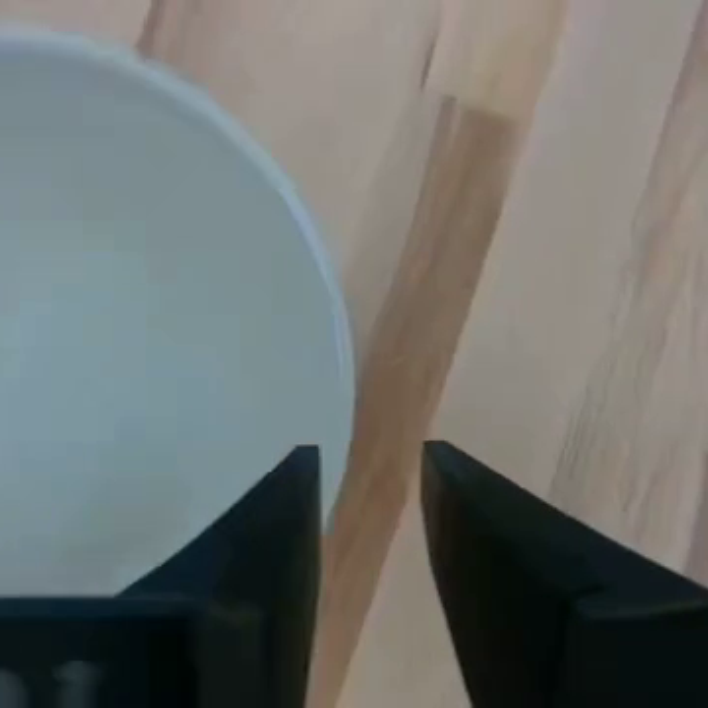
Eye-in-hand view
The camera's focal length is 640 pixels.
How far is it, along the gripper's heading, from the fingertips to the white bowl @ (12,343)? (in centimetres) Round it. 7 centimetres.
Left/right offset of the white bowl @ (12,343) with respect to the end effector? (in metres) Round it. Left: 0.09 metres.
